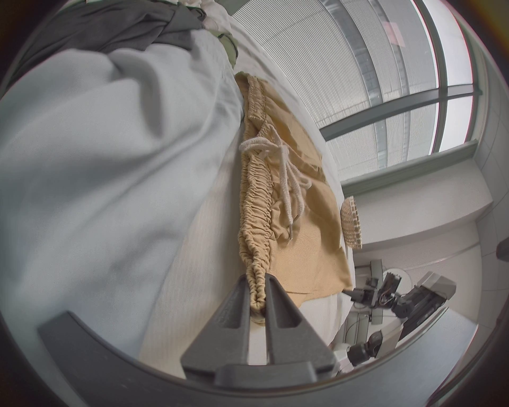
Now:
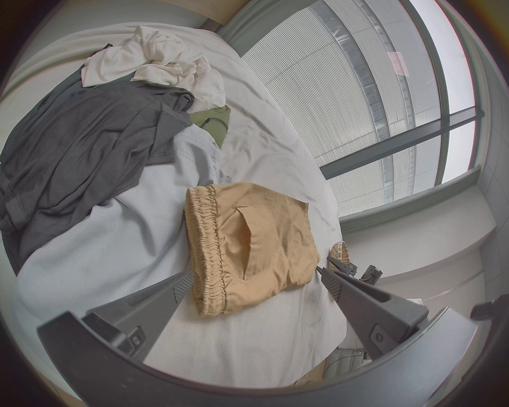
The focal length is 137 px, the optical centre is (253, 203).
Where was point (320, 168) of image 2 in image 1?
[319, 129]
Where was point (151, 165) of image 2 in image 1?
[162, 43]
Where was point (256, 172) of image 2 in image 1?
hidden
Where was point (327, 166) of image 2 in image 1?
[324, 128]
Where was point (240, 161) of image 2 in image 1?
hidden
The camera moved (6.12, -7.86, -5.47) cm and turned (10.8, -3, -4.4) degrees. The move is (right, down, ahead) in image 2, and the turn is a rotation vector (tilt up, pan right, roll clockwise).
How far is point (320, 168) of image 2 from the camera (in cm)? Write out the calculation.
In image 1: (319, 129)
Lens distortion: too large to triangulate
Depth by eye: about 139.8 cm
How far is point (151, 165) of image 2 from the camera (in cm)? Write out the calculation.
In image 1: (162, 43)
Lens distortion: too large to triangulate
Depth by eye: about 13.8 cm
